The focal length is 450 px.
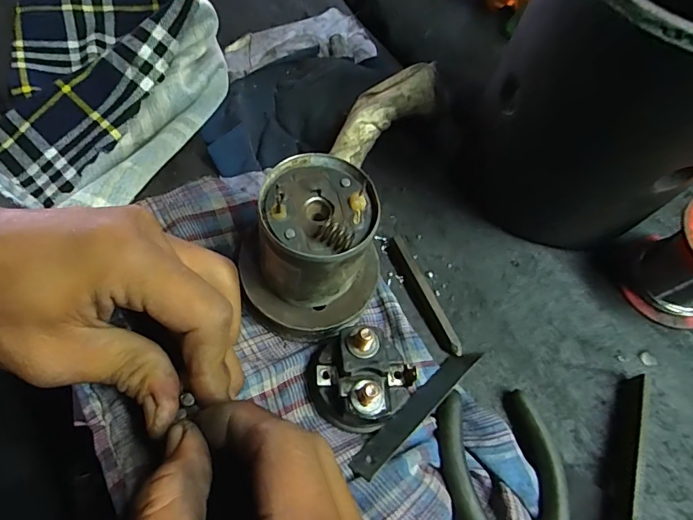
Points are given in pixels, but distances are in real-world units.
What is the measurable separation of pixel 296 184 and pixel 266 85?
0.144 m

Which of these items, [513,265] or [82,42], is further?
[82,42]

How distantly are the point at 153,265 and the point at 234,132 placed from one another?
0.453 feet

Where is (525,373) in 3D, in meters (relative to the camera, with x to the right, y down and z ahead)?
(0.090, 0.058, 0.247)

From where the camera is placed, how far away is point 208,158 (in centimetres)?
28.0

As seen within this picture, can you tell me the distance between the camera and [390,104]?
25.8 cm

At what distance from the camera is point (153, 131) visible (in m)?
0.264

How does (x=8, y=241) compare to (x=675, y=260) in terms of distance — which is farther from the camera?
(x=675, y=260)

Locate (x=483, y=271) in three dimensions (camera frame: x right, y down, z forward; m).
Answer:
(0.076, 0.007, 0.269)

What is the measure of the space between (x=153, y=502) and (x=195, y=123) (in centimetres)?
22.2

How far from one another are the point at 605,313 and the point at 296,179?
0.185 m

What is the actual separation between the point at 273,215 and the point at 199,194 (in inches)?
3.59

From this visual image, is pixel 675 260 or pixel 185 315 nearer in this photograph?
pixel 185 315

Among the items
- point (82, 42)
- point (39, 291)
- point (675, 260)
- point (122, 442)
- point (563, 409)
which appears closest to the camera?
point (39, 291)

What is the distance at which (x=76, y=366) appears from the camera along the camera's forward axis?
0.168 metres

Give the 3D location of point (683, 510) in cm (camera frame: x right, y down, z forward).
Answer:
(15.0, 11.3, 22.5)

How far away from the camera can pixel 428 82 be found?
0.874 ft

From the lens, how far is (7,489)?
13.02 inches

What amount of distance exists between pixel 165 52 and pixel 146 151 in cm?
6.2

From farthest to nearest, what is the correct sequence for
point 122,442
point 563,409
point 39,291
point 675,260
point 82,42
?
point 82,42, point 675,260, point 563,409, point 122,442, point 39,291

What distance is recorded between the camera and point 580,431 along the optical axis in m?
0.235

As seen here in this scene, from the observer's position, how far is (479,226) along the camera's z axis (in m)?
0.281

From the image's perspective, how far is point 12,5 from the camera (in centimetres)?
30.0
